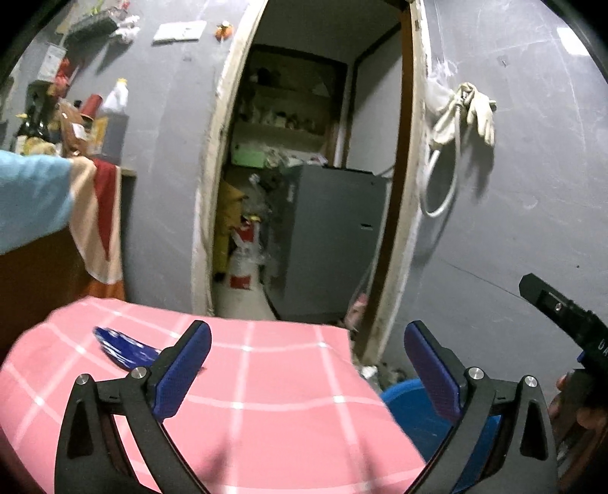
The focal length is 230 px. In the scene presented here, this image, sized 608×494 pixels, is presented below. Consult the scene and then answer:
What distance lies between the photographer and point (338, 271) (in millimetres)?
1205

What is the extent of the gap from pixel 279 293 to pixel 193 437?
108.9 cm

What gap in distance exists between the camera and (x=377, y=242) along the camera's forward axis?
4.082ft

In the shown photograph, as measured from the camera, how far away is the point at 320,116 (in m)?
1.788

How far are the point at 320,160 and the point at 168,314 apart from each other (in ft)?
6.047

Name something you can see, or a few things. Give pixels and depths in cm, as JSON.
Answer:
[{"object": "tabletop", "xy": [266, 399], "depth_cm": 21.4}]

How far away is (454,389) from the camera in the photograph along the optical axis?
5.8cm

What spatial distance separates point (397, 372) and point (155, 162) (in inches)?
46.92

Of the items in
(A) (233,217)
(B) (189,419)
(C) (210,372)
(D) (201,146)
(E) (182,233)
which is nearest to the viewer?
(B) (189,419)

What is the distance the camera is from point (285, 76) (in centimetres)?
162.4

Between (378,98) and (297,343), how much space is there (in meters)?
1.607

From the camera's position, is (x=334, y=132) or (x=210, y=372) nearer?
(x=210, y=372)

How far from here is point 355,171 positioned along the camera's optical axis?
1094mm

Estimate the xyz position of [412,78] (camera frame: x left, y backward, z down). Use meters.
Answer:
(-0.458, -0.700, -0.756)

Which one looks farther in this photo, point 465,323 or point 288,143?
point 288,143

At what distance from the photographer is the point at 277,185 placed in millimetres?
1427

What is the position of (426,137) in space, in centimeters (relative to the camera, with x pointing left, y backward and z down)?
(-46.0, -71.9, -45.1)

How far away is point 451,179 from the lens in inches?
27.96
